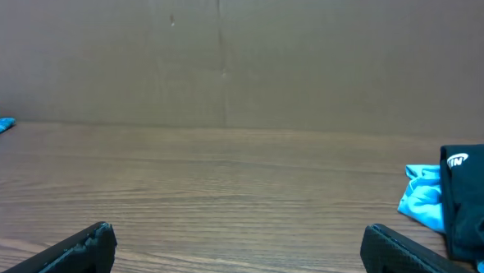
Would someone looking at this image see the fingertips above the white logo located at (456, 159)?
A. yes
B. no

B

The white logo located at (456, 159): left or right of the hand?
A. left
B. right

B

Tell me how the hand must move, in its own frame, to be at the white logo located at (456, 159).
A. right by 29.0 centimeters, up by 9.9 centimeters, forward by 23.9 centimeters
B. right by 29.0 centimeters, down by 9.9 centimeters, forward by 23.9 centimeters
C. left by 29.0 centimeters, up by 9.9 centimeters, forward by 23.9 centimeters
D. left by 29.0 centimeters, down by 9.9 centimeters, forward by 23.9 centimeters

B

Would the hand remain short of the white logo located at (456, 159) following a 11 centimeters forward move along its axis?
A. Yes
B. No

A

